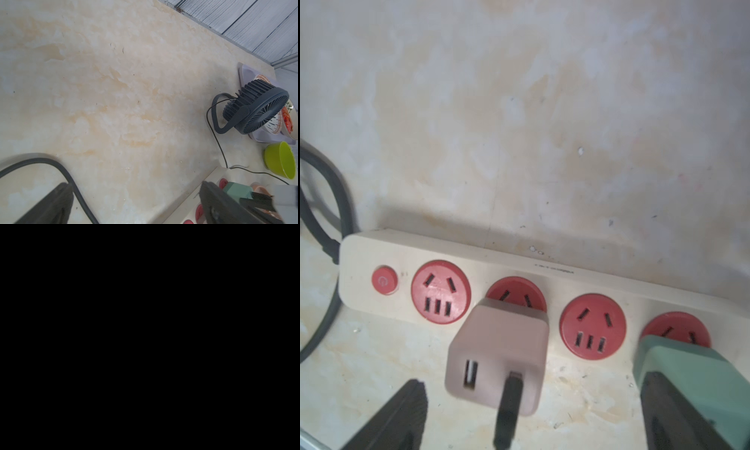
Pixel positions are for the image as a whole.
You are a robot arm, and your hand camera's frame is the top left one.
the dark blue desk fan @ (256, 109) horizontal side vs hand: Right
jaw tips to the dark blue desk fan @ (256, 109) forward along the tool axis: 7.9 inches
